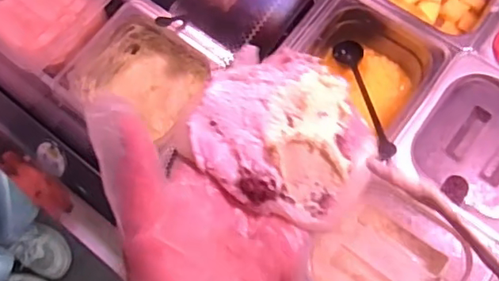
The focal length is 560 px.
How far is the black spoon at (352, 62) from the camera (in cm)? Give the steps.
Edges: (342, 41), (394, 155)
Physical size parallel to the image plane: about 15.2 cm
Apparent size = sqrt((394 - 342)^2 + (155 - 41)^2) = 125 px
Depth = focal length * physical size / apparent size = 560 * 15.2 / 125 = 68.1 cm
